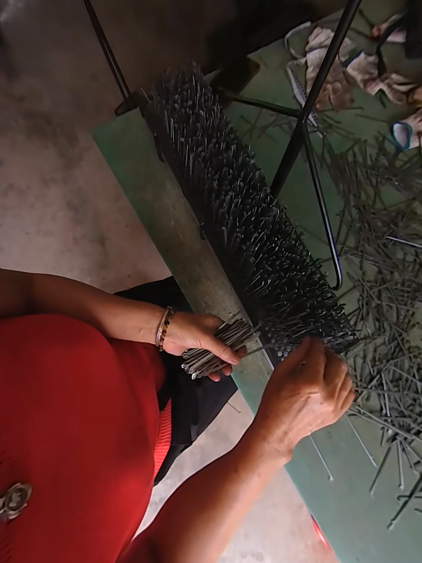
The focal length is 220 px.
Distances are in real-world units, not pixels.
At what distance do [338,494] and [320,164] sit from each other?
0.67 metres

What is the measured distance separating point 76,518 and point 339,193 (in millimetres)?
650

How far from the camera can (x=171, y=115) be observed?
0.39m

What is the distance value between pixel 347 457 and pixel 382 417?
98 mm

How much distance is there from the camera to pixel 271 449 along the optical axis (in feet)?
0.80

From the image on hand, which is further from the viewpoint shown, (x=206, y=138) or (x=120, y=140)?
(x=120, y=140)

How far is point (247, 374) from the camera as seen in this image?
427 millimetres

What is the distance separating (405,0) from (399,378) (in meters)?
1.00

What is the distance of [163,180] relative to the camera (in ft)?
1.69

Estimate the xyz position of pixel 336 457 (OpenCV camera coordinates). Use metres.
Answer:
(0.232, 0.325, 0.407)

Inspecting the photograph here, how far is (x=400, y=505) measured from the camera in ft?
1.27

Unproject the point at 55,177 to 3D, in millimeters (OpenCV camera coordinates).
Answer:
(-889, -596, 1261)

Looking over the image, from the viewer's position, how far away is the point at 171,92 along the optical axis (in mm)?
405

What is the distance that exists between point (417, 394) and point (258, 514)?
933 mm

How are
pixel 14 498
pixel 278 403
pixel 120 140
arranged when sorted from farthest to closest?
pixel 120 140 → pixel 278 403 → pixel 14 498

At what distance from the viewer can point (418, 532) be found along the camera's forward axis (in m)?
0.38

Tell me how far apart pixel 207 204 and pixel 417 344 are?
19.60 inches

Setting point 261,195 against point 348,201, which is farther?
point 348,201

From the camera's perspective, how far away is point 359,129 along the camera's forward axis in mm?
545

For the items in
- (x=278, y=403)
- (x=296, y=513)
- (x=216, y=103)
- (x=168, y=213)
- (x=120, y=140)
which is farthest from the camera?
(x=296, y=513)

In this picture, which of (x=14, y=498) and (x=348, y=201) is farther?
(x=348, y=201)

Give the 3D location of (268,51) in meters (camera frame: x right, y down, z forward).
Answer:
(0.152, -0.606, 0.581)

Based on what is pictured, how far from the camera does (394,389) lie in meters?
0.42
